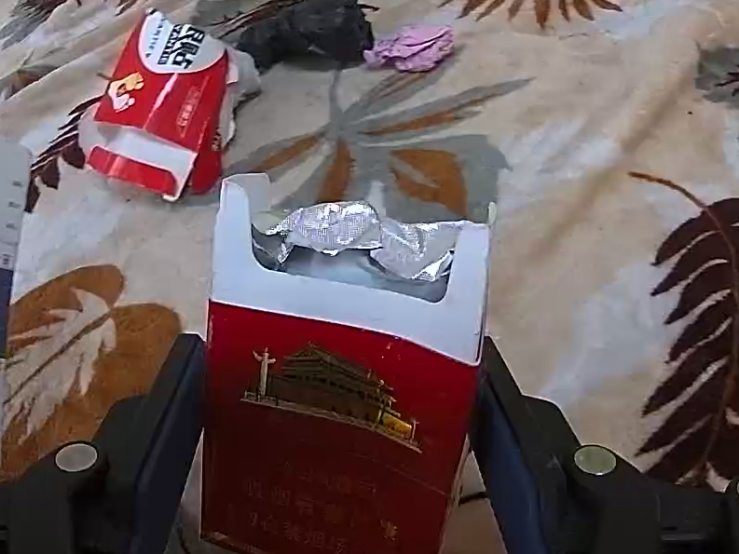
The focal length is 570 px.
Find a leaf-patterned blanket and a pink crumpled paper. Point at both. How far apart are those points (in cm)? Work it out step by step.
Leaf-patterned blanket: at (667, 158), depth ~ 22.3 cm
Pink crumpled paper: at (416, 46), depth ~ 30.4 cm
Offset in the image plane ~ 12.2 cm
Depth offset = 30.4 - 22.3 = 8.1 cm
Straight-line distance = sqrt(offset in the image plane**2 + depth offset**2) = sqrt(12.2**2 + 8.1**2) = 14.6 cm
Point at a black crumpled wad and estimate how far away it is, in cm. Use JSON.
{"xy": [313, 33], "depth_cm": 31.5}
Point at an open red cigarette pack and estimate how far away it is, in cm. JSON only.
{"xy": [341, 391], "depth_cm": 10.1}
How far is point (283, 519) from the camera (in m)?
0.11
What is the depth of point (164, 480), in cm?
8.0
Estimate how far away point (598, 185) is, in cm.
22.2
